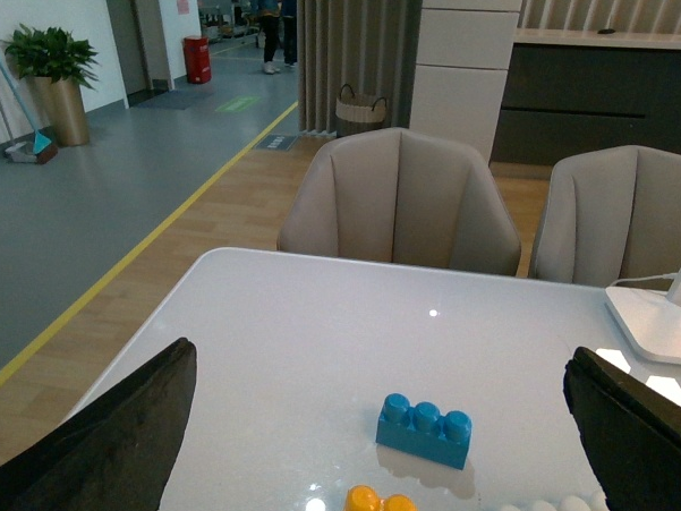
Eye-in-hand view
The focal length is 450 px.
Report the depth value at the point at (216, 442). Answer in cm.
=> 48.2 centimeters
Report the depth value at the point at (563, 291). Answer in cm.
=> 77.2 centimeters
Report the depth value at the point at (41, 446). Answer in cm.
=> 6.6 centimeters
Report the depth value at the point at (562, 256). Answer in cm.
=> 81.2 centimeters
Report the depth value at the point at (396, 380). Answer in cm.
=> 57.1 centimeters
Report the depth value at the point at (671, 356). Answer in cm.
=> 59.8 centimeters
